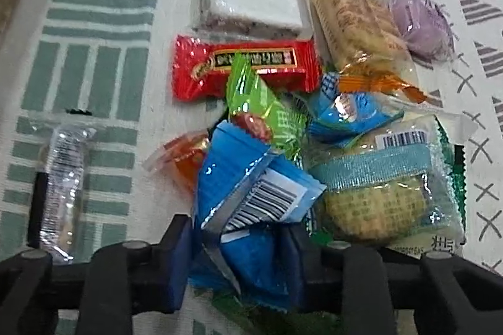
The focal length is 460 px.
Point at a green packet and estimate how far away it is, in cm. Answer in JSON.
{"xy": [260, 111], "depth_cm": 18.0}
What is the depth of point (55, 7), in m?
0.208
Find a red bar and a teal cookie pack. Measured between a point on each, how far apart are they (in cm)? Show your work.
Red bar: at (200, 70), depth ≈ 19.8 cm
Teal cookie pack: at (378, 191), depth ≈ 17.7 cm
Offset across the image ≈ 8.8 cm
Depth offset = 19.8 − 17.7 = 2.1 cm
Straight-line distance = √(offset across the image² + depth offset²) = √(8.8² + 2.1²) = 9.0 cm
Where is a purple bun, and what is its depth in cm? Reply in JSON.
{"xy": [421, 25], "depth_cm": 24.6}
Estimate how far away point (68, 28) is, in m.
0.205
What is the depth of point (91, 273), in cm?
8.5
